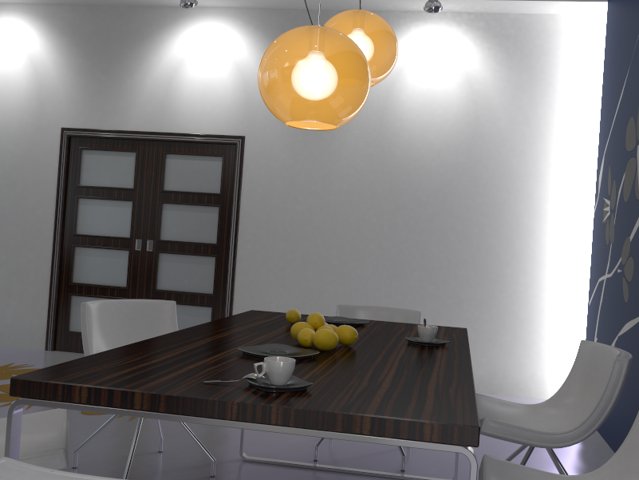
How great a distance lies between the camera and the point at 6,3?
6781 mm

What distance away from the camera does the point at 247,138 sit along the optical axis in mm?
6307

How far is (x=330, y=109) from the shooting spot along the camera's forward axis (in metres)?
2.13

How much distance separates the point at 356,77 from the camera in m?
2.12

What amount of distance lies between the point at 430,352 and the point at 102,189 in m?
4.73

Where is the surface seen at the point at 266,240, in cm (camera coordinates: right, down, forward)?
(-47, 1, 626)

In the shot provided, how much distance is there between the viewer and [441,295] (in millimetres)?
5959

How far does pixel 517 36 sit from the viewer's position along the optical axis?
5875 mm

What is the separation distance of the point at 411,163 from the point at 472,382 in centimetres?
412

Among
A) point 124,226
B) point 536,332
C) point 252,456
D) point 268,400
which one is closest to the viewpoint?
point 268,400

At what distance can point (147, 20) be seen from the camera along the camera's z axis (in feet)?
21.4

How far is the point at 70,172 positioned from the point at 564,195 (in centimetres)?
442

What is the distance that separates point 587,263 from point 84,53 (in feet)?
15.9

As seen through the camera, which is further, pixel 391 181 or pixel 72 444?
pixel 391 181

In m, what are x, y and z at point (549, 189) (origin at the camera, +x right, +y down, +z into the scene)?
(1.91, -0.42, 5.80)

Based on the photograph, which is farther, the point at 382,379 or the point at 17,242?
the point at 17,242

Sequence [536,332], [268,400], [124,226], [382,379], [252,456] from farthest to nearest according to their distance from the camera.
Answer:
[124,226] > [536,332] > [252,456] > [382,379] > [268,400]

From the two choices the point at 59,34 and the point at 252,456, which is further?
the point at 59,34

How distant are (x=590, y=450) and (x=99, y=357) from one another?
3.35m

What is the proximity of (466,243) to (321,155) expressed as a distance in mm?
1469

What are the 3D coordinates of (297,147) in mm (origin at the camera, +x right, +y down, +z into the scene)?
(-187, -812, 6217)

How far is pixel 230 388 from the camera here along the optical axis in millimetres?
1772

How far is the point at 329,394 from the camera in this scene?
177 centimetres
